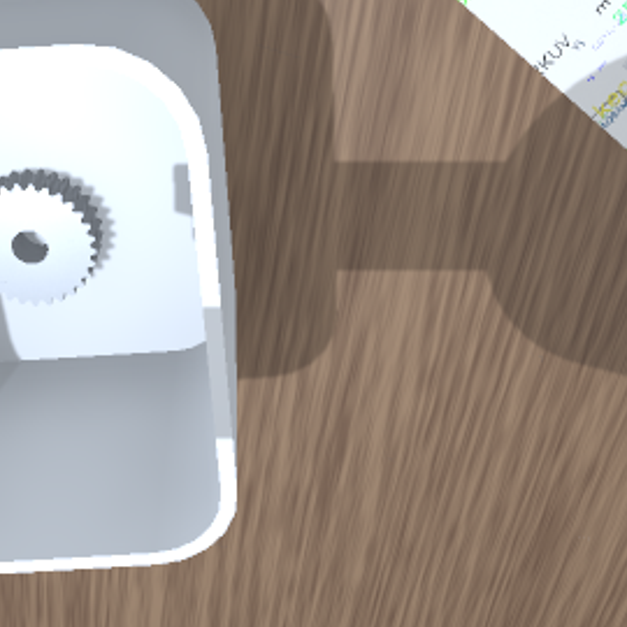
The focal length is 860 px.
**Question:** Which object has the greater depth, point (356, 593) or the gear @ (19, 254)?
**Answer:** Point (356, 593)

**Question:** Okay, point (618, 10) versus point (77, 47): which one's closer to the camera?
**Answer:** Point (77, 47)

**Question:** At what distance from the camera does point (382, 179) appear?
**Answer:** About 231mm

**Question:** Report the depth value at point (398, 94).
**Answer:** About 221mm

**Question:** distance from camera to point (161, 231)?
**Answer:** About 229mm

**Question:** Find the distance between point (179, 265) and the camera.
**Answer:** About 235mm

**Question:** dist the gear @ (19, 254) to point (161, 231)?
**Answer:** About 38mm

